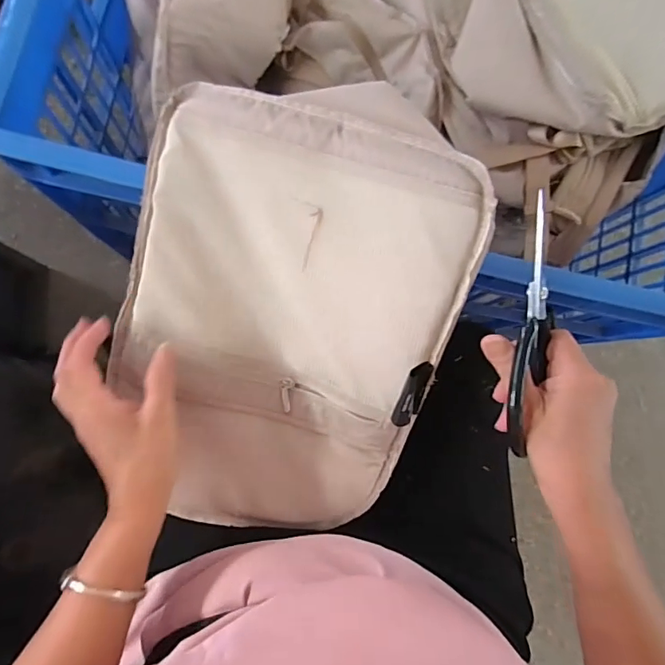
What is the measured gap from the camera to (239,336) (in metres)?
0.42

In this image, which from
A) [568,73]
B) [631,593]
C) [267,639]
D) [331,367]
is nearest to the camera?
[267,639]

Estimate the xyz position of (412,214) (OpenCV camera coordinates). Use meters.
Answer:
(0.060, -0.088, 0.355)

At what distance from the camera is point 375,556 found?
402 millimetres

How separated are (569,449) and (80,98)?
626 millimetres

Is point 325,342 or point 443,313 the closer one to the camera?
point 443,313

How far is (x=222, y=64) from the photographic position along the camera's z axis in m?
0.52

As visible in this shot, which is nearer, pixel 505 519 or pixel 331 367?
pixel 331 367

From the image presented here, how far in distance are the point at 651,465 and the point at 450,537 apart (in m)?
0.85

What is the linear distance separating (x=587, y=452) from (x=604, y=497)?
3.3cm

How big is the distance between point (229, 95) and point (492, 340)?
28.5cm

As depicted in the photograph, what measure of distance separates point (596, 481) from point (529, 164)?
0.37m

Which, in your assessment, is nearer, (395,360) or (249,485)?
(395,360)

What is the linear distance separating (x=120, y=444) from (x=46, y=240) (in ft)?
2.81

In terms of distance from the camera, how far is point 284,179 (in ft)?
1.26

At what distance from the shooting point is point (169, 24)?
47.0 centimetres

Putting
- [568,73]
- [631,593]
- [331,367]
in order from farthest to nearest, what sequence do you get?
1. [568,73]
2. [331,367]
3. [631,593]

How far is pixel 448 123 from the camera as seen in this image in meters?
0.56

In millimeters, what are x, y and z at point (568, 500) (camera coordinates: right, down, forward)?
(160, 114, 325)

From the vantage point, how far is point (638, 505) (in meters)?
1.07

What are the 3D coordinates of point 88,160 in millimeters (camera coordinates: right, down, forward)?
(-251, -176, 483)

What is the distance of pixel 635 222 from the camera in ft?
2.32

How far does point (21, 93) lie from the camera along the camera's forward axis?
0.46m
